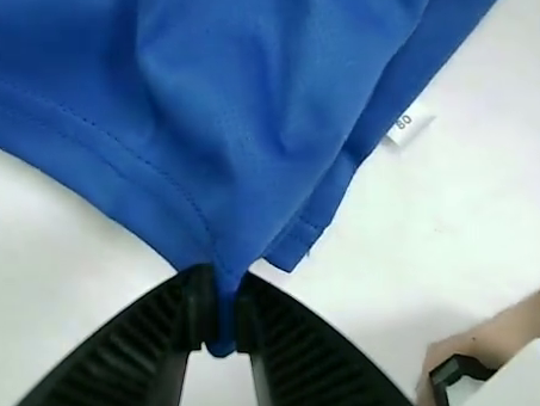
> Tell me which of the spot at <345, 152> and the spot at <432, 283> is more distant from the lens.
The spot at <432, 283>
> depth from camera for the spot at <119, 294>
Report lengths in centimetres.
~19.4 centimeters
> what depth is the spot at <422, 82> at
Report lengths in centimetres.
~16.2 centimeters
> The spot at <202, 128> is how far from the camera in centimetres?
~15.0 centimeters
